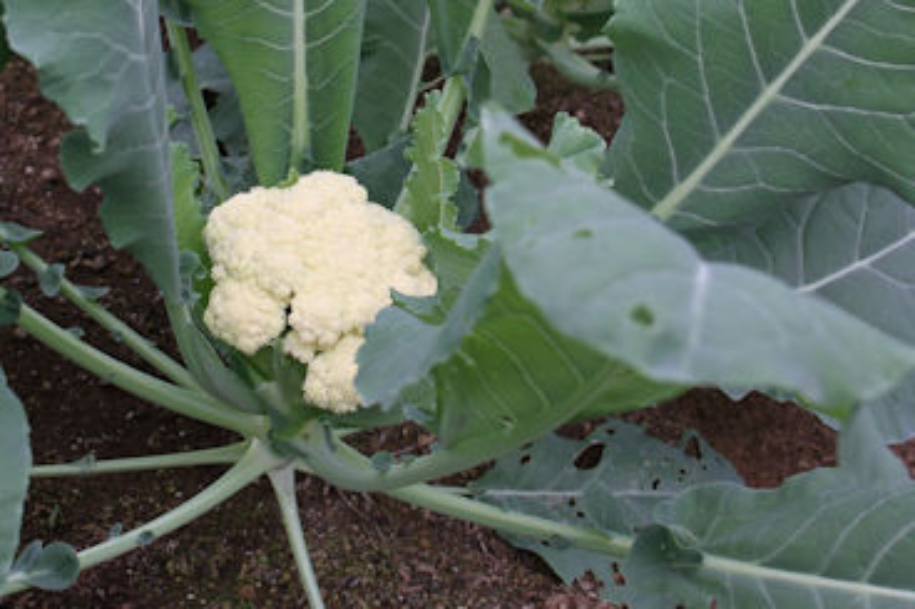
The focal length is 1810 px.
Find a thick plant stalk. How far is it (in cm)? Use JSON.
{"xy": [105, 361], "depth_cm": 118.3}
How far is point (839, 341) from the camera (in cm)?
78.0
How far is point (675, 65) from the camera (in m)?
1.121
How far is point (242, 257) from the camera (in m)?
1.120
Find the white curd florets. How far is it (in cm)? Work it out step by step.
Position in the image: (309, 274)
Edge pixels: (217, 207), (371, 321)
Size in pixels = √((371 - 217)² + (321 - 207)²) = 192 px
Real size ≈ 11.9 cm
Distance from the camera = focal length × real size / size in pixels = 1810 × 11.9 / 192 = 112.2 cm
